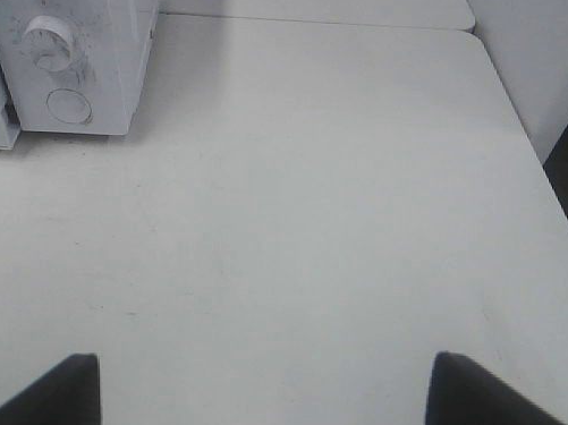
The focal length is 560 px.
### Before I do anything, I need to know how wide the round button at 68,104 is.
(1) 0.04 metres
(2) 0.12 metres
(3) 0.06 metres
1

